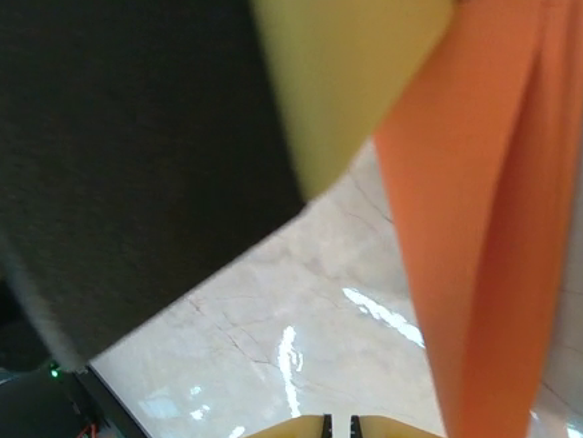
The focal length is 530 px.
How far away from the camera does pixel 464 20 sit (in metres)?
0.075

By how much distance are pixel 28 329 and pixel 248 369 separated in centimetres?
12.0

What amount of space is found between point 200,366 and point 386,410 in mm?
104

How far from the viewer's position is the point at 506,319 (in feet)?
0.287

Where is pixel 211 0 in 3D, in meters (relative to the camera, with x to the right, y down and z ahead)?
(-0.007, -0.019, 0.047)

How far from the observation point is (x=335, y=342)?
13.3cm

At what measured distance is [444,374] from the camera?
0.337 ft

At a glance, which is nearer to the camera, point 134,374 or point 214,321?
point 214,321

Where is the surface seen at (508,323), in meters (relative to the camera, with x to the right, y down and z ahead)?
(0.038, 0.018, 0.087)

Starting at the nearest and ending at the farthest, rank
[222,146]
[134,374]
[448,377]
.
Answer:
[222,146]
[448,377]
[134,374]

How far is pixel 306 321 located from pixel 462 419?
0.050 m

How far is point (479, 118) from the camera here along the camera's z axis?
0.259 feet

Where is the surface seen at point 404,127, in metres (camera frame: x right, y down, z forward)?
(0.020, -0.016, 0.090)

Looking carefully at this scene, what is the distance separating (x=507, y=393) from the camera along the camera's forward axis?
92 millimetres

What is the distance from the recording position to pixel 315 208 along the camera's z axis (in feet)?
0.393

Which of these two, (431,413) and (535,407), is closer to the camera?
(535,407)

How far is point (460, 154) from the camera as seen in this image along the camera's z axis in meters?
0.084

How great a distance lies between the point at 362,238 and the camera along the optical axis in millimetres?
112

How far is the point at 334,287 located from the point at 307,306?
0.015 meters

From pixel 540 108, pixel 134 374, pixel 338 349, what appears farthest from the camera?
pixel 134 374

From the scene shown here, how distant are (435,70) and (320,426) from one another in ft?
0.194

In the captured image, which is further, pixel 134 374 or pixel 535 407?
pixel 134 374

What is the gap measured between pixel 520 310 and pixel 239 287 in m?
0.094
